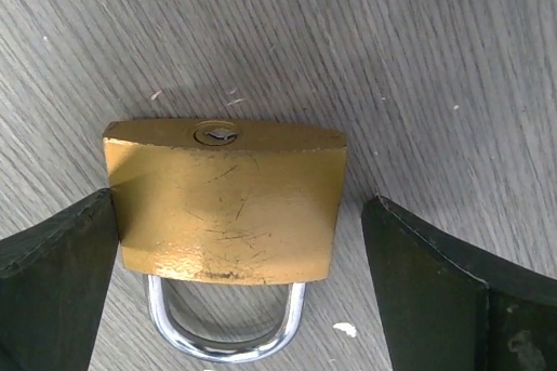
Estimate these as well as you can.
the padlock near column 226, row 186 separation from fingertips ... 2.5 centimetres
